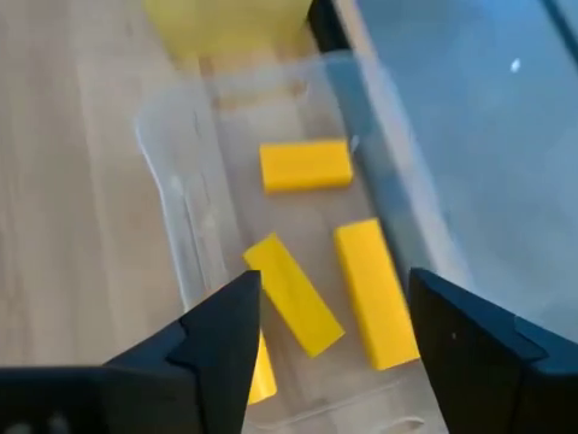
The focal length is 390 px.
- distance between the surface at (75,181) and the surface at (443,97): 11.1 in
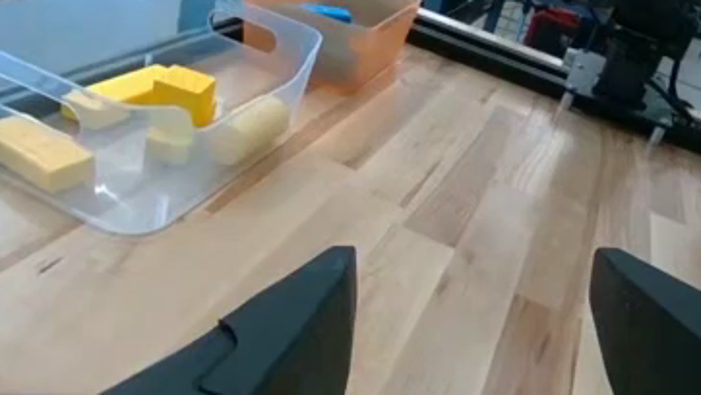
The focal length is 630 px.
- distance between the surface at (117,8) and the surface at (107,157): 6.8 in
